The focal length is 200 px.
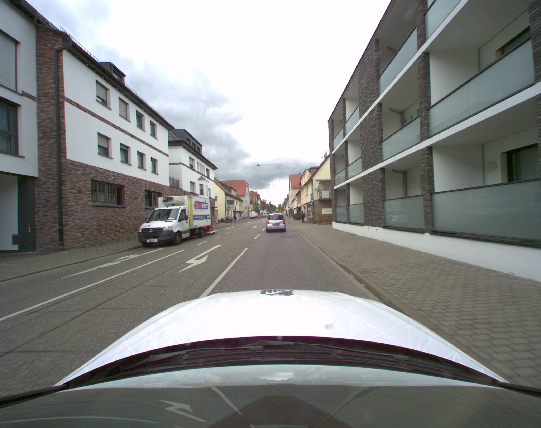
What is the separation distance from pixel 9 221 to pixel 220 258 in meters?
10.6

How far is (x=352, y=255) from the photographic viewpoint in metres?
7.00

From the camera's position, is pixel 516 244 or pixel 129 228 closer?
pixel 516 244

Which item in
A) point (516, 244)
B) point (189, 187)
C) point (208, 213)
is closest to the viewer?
point (516, 244)

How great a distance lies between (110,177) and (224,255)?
9.73 meters

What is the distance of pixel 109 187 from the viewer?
490 inches

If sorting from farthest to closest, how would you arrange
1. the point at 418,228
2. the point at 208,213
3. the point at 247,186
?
the point at 247,186, the point at 208,213, the point at 418,228

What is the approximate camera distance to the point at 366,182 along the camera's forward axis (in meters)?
10.6

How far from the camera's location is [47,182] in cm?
971

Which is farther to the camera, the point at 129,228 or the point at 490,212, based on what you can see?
the point at 129,228

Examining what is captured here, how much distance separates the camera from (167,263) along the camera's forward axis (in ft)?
23.3

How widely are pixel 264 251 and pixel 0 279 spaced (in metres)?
8.13

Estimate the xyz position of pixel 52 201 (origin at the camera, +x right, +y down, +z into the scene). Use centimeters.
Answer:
(-1058, -53, 968)

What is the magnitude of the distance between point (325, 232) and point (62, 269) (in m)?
13.5

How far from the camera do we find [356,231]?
12.4 m

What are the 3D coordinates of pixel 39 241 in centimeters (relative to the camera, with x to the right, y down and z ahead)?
(-1120, 135, 964)

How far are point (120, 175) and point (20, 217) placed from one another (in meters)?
4.78

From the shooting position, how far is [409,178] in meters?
9.82

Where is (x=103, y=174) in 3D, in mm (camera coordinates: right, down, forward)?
(-9845, -2163, 11690)

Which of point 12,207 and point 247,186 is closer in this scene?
point 12,207

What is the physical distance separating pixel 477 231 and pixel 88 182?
632 inches

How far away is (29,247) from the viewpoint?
941cm

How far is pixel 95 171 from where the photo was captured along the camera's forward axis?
441 inches
